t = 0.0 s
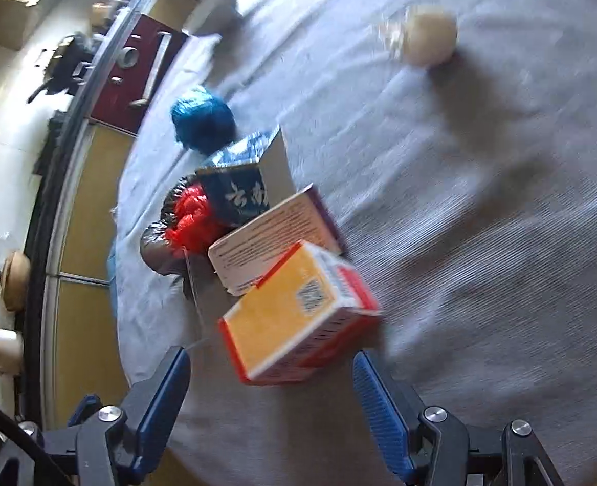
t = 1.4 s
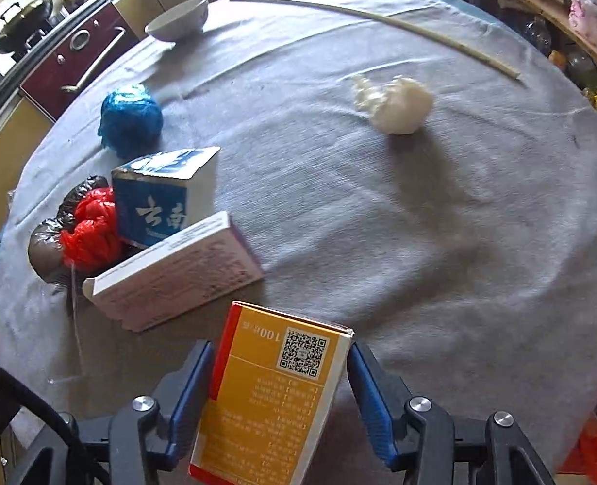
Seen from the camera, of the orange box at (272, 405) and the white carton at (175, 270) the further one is the white carton.
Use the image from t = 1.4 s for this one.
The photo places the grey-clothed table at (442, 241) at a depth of 163 mm.
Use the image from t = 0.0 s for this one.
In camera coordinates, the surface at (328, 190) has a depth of 225 mm.
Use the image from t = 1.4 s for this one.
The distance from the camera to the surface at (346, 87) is 238 mm.
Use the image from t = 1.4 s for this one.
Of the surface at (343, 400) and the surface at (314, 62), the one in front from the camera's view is the surface at (343, 400).
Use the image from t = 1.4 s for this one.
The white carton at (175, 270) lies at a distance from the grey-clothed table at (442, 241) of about 154 mm.
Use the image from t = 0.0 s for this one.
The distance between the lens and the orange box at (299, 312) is 157 mm.
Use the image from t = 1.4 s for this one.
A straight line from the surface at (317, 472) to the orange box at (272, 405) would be 71 mm long.
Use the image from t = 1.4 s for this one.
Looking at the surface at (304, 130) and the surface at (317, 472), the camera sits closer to the surface at (317, 472).
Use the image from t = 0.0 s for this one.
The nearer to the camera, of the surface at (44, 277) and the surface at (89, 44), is the surface at (44, 277).
